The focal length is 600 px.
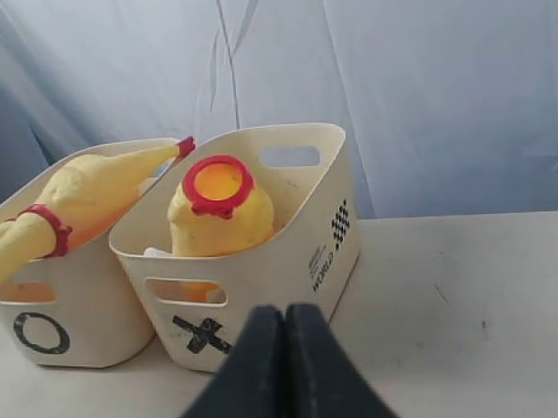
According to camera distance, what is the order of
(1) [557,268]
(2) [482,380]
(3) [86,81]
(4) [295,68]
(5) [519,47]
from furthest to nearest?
(3) [86,81] > (4) [295,68] > (5) [519,47] > (1) [557,268] > (2) [482,380]

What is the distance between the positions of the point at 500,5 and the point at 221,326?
1.492ft

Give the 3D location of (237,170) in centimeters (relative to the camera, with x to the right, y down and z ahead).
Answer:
(-3.0, -2.8, 43.4)

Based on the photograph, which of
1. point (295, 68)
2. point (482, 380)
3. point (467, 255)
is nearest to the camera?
point (482, 380)

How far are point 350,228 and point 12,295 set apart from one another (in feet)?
1.091

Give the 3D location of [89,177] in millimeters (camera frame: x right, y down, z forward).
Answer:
(-172, -29, 551)

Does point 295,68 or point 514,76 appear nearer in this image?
point 514,76

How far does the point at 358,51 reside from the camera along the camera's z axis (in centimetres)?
74.3

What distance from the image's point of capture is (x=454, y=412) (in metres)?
0.464

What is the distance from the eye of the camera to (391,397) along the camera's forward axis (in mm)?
491

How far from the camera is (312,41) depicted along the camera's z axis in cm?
75.6

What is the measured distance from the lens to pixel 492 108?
0.725 metres

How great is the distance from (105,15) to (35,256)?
467mm

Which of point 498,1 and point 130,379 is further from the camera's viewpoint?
point 498,1

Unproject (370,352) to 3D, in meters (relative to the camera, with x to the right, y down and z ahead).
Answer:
(0.081, 0.126, 0.538)

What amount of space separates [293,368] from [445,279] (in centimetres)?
53.1

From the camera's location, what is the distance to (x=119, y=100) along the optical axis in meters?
0.931

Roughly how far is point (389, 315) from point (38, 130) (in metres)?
0.859

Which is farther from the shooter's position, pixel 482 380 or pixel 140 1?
pixel 140 1

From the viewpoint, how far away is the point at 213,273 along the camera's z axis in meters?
0.469

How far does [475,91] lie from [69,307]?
1.671 feet

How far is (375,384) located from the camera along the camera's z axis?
506 mm

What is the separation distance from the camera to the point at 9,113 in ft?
3.821
